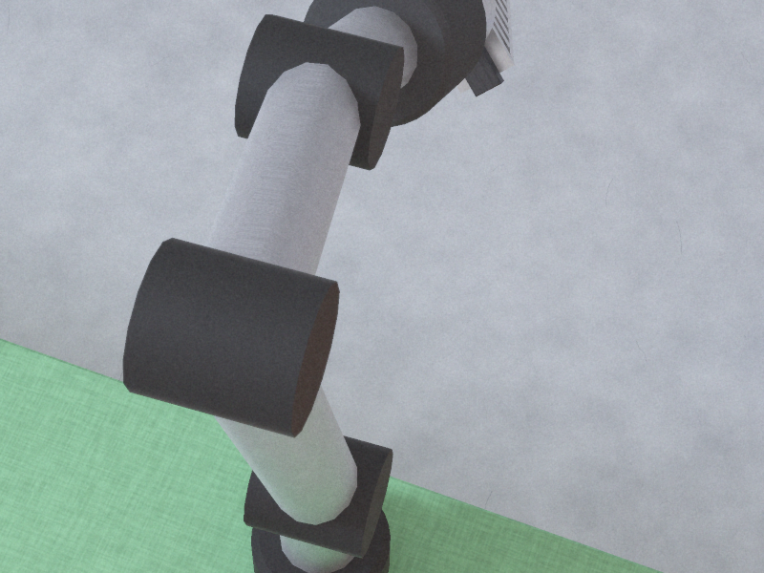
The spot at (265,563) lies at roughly 1.00 meters from the camera.
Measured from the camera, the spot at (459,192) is 1.94 meters away.
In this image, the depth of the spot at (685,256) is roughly 1.91 meters.
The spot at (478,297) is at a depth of 1.89 meters.
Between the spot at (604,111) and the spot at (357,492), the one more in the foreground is the spot at (357,492).
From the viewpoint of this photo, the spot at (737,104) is 2.00 meters away.
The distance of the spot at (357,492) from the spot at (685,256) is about 1.03 meters.
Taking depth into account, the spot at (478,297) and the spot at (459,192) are 0.11 meters apart.
